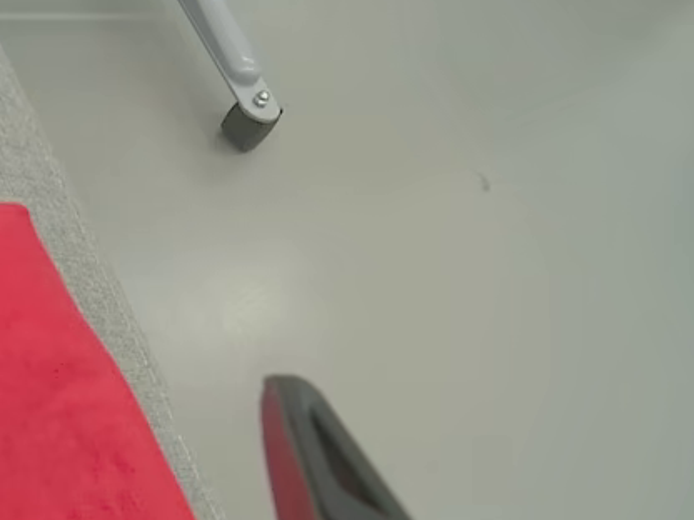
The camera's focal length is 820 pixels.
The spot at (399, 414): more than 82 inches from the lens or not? no
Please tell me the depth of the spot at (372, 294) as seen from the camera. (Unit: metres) 0.919 metres
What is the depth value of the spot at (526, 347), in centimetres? 99.9 centimetres
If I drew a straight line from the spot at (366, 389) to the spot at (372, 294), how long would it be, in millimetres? 118 millimetres
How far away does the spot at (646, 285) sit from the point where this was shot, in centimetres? 118.5 centimetres
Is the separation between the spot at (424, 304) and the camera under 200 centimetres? yes
